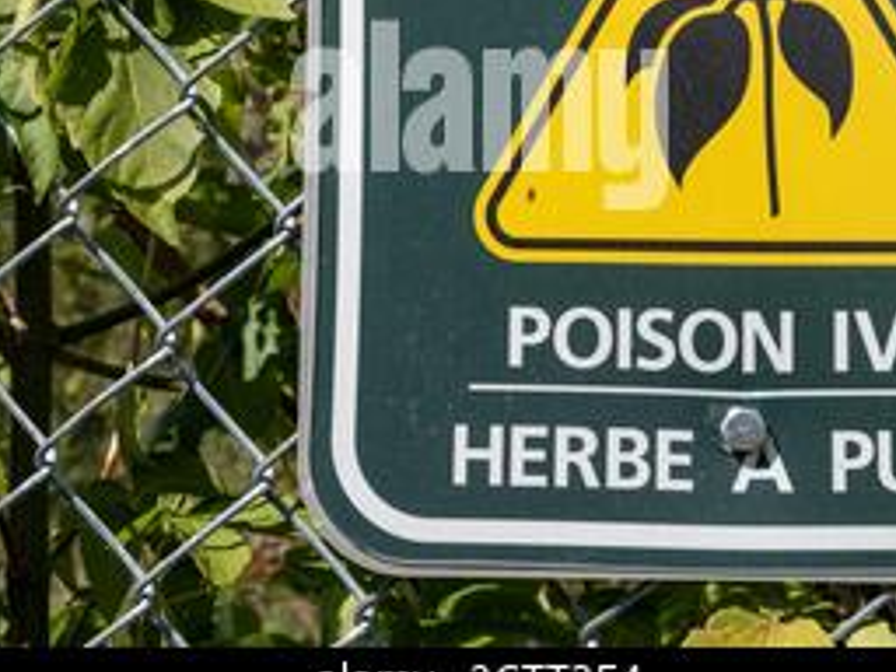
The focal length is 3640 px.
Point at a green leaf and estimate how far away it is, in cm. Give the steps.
Location: (120, 113)
Edges: (78, 29), (176, 229)
Apparent size = √((176 − 78)² + (229 − 29)²) = 223 px
Real size ≈ 8.3 cm
Depth = focal length × real size ÷ apparent size = 3640 × 8.3 ÷ 223 = 135.5 cm
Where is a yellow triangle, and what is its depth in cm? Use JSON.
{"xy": [743, 92], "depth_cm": 122.9}
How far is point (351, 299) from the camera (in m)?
1.237
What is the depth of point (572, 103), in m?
1.237
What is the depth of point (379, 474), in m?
1.230
